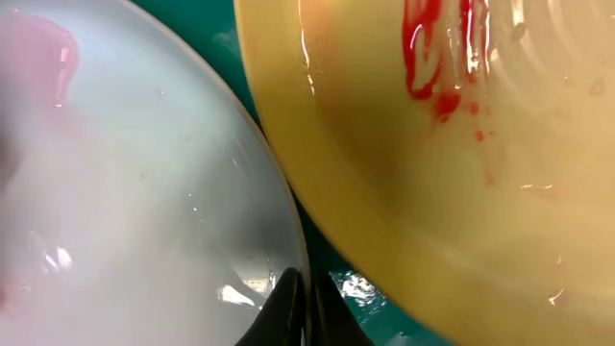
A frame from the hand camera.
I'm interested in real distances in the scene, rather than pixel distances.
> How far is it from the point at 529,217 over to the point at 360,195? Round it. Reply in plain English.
The Euclidean distance from the point at 529,217 to the point at 360,195 measures 5 cm.
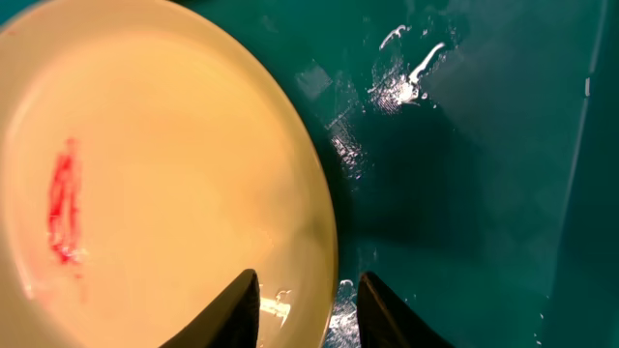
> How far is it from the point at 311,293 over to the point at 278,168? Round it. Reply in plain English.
The Euclidean distance from the point at 311,293 to the point at 278,168 measures 5 cm.
